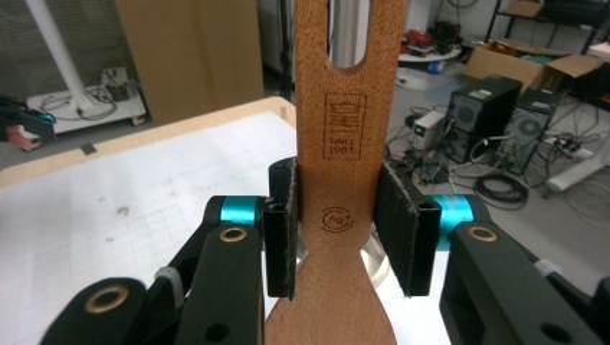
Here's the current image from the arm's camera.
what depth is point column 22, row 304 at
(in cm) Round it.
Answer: 34 cm
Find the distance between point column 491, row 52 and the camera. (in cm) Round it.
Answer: 220 cm
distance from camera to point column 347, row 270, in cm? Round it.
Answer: 10 cm
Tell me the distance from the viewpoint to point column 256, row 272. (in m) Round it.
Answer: 0.06 m
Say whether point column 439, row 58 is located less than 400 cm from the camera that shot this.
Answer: yep
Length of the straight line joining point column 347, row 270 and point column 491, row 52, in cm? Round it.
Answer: 263 cm
